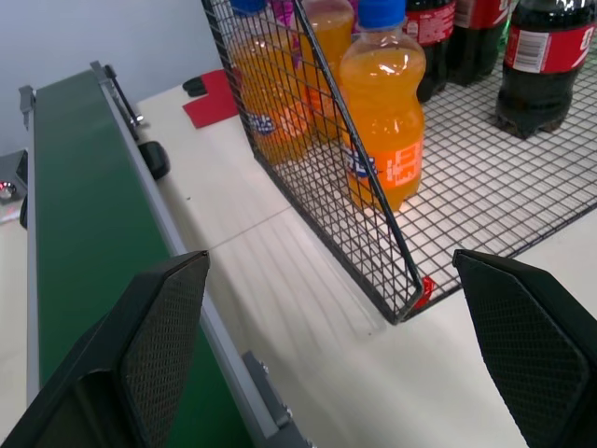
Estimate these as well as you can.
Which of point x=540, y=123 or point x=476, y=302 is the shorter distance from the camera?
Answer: point x=476, y=302
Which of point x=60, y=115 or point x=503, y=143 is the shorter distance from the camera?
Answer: point x=503, y=143
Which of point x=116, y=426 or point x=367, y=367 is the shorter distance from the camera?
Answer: point x=116, y=426
